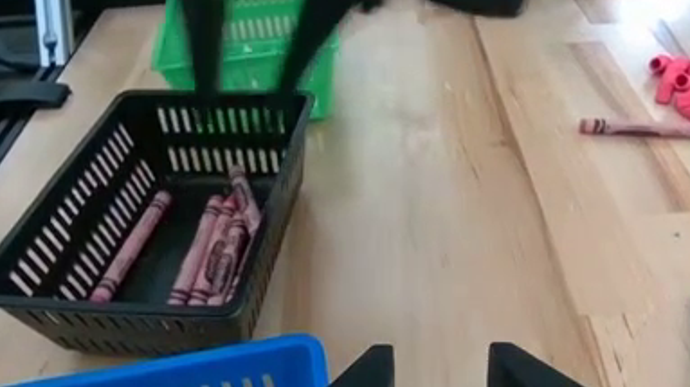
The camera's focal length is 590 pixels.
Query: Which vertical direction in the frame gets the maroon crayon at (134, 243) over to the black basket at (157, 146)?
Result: up
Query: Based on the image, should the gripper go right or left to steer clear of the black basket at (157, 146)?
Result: right
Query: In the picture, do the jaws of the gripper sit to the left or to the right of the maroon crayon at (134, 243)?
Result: right
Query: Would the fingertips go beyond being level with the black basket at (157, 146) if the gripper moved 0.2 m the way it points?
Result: no
